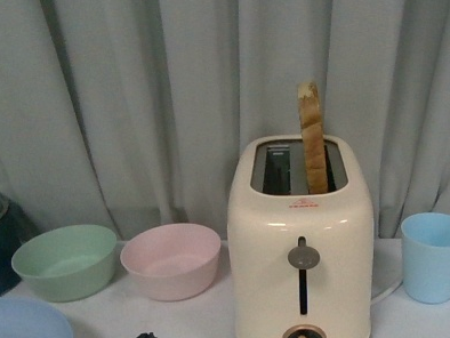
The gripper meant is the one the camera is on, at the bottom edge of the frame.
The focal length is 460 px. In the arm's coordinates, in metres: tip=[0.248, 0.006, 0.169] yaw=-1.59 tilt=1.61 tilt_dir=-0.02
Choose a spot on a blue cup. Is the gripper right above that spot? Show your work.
Blue cup: pixel (436, 280)
Where the gripper would land: below the image
Offset right in the image ≈ 0.145 m
Offset up in the image ≈ 0.328 m
Image right, in the arm's axes = (cos(yaw), sin(yaw)) = (cos(-1.59), sin(-1.59)) = (-0.019, -1.000)
Image up, in the arm's axes = (-sin(yaw), cos(yaw)) = (1.000, -0.019)
Move = offset right × image right + offset up × image up = 0.145 × (-0.019, -1.000) + 0.328 × (1.000, -0.019) = (0.325, -0.151) m
Target = tip + move = (0.248, 0.006) + (0.325, -0.151) = (0.573, -0.145) m
Length of the move = √(0.325² + (-0.151)²) = 0.358 m
Lined up (within 0.02 m)? 0.358 ≥ 0.02, so no
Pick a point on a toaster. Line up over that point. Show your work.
Toaster: pixel (302, 246)
Where the gripper would land: below the image
Offset right in the image ≈ 0.000 m
Offset up in the image ≈ 0.226 m
Image right, in the arm's axes = (cos(yaw), sin(yaw)) = (cos(-1.59), sin(-1.59)) = (-0.019, -1.000)
Image up, in the arm's axes = (-sin(yaw), cos(yaw)) = (1.000, -0.019)
Move = offset right × image right + offset up × image up = 0.000 × (-0.019, -1.000) + 0.226 × (1.000, -0.019) = (0.226, -0.004) m
Target = tip + move = (0.248, 0.006) + (0.226, -0.004) = (0.474, 0.002) m
Length of the move = √(0.226² + (-0.004)²) = 0.226 m
Lined up before the move (within 0.02 m)? 0.226 ≥ 0.02, so no
